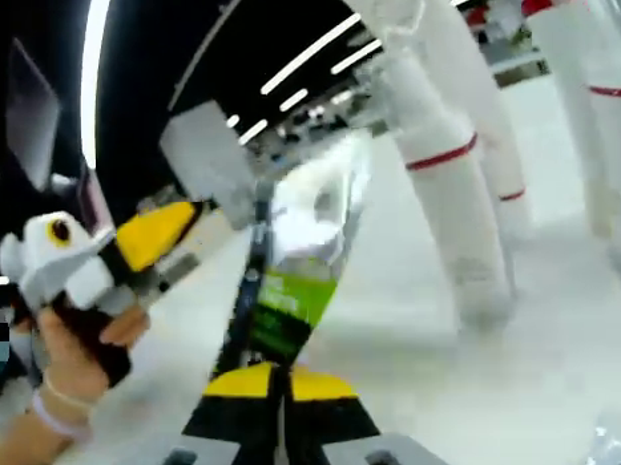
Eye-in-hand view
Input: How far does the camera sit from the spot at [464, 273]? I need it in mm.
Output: 100 mm.
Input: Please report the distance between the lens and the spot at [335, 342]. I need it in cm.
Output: 16.3 cm.
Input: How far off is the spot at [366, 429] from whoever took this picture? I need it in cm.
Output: 6.5 cm, roughly.
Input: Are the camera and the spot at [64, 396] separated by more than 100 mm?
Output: yes
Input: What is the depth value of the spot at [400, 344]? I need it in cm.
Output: 13.4 cm, roughly.
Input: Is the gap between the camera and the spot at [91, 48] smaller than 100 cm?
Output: no
